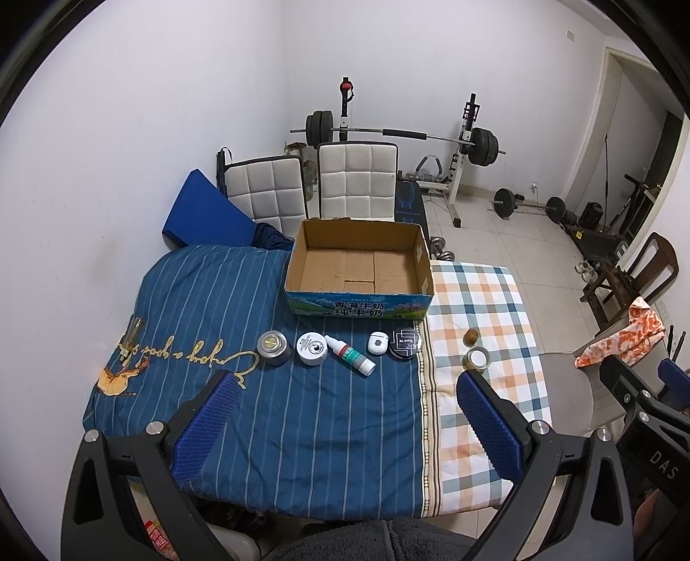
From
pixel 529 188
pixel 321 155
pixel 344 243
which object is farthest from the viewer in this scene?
pixel 529 188

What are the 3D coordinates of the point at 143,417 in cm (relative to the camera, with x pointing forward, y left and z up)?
(41.9, 46.0, -28.4)

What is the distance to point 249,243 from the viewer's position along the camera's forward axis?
1077 mm

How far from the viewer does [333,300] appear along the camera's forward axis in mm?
556

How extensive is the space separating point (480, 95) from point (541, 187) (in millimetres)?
1254

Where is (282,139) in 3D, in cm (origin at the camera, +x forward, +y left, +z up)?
(169.9, 47.6, 113.9)

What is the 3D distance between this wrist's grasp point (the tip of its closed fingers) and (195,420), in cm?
7.8

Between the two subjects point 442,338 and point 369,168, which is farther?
point 369,168

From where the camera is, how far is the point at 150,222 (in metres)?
0.625

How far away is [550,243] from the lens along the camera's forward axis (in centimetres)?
194.9

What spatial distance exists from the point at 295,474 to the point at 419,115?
2.289m

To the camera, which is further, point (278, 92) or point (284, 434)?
point (278, 92)

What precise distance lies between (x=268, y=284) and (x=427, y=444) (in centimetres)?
53.8

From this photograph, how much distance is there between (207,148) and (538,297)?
216.9 cm

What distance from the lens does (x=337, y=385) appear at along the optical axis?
52.1 centimetres

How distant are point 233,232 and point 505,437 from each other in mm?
1085

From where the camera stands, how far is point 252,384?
51.2 centimetres

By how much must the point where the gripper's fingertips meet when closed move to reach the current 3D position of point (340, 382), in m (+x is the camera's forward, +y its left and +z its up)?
(0.393, 0.012, -0.151)

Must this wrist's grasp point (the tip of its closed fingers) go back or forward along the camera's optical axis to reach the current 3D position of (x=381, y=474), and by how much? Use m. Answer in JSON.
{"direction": "forward", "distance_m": 0.275}

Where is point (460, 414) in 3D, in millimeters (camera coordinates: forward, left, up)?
(473, -238, -253)

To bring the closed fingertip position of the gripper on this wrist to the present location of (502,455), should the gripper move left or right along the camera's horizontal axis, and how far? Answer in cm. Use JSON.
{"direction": "right", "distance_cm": 5.5}

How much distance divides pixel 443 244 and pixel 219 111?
1552 mm

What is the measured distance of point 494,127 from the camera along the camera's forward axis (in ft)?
5.540

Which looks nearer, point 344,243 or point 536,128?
point 344,243

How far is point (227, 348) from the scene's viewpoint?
559 millimetres

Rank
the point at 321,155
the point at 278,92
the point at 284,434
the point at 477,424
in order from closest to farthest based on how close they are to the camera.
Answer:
the point at 477,424, the point at 284,434, the point at 321,155, the point at 278,92

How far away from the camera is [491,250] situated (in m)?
1.828
